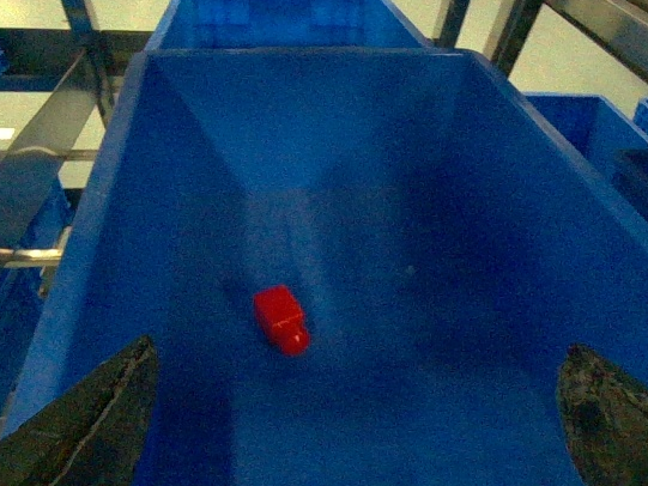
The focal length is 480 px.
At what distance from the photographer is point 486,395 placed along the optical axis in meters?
0.400

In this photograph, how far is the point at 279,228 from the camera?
21.26 inches

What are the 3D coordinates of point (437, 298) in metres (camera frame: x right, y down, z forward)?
(0.112, 0.055, 0.480)

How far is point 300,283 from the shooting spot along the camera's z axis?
482 millimetres

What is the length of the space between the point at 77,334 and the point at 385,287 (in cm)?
31.8

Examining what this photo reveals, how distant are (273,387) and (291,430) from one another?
41mm

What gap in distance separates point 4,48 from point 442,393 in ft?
3.007

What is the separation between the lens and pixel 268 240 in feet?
1.723

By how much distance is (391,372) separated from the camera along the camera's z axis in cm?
41.5

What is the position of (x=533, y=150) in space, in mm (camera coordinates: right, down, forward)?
(176, -78, 406)

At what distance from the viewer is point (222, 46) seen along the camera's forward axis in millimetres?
869

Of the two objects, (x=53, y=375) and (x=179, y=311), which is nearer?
(x=53, y=375)

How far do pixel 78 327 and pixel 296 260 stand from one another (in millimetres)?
294

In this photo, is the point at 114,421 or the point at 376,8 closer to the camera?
the point at 114,421

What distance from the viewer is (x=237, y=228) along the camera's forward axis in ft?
1.751

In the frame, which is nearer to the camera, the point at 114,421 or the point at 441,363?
the point at 114,421

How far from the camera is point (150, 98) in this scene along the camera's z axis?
1.423 ft
